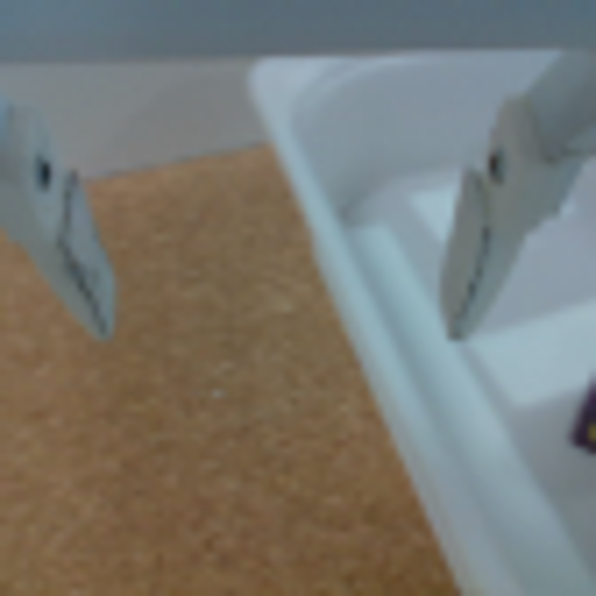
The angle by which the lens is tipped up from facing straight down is 43 degrees.
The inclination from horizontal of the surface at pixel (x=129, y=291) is 0 degrees.
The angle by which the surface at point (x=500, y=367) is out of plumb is 89 degrees.
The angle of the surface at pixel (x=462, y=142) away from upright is 5 degrees.
